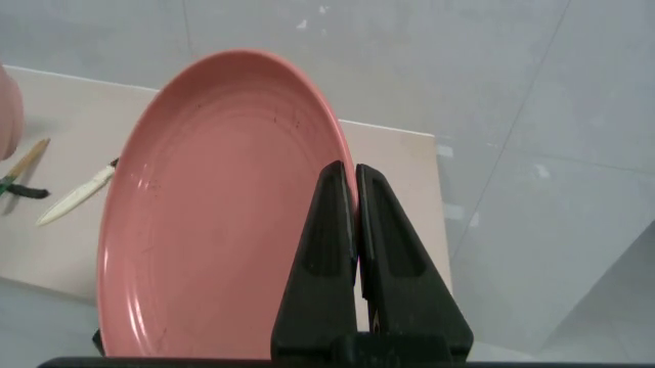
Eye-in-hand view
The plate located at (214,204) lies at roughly 0.19 meters from the camera.
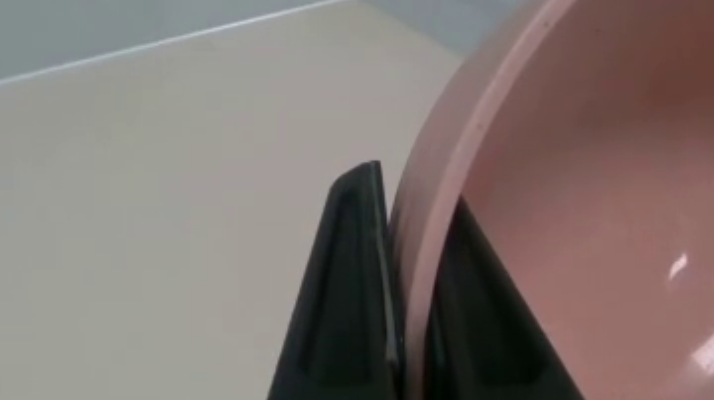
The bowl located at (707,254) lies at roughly 0.16 meters from the camera.
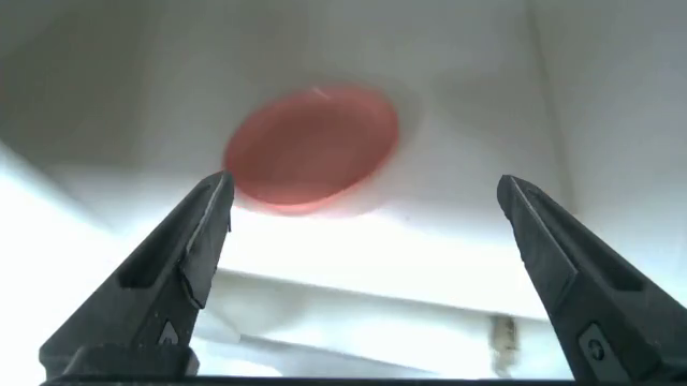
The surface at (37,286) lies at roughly 0.40 meters from the camera.
